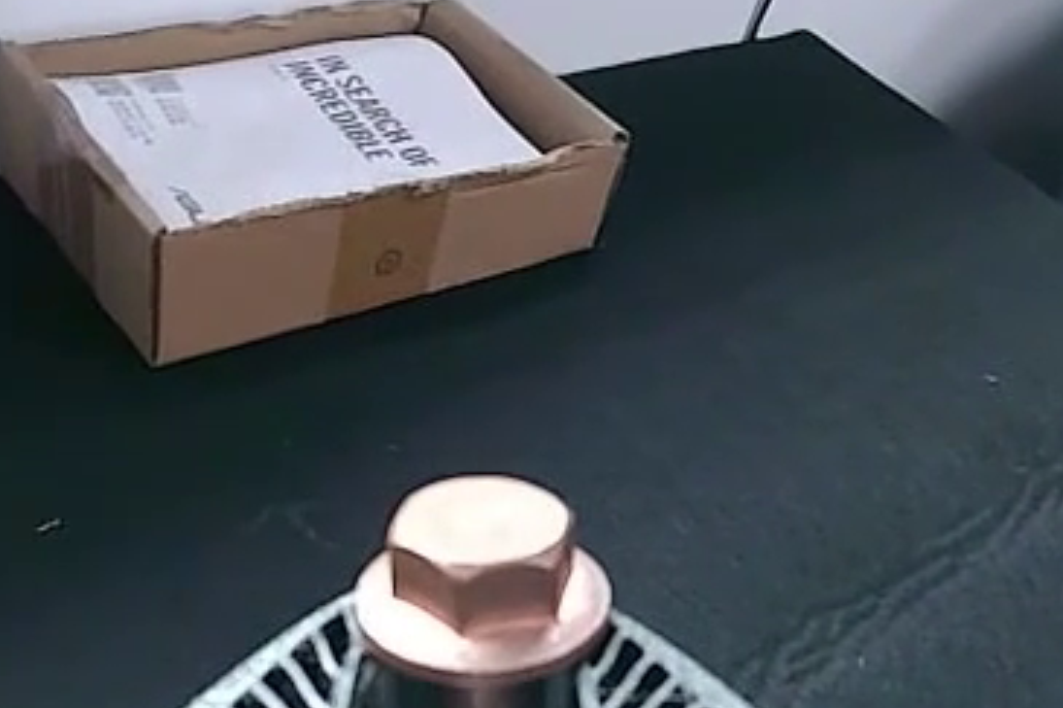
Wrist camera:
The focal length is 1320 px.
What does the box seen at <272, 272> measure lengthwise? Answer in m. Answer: 0.21 m.
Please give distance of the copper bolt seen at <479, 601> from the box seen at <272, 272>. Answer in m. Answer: About 0.32 m.
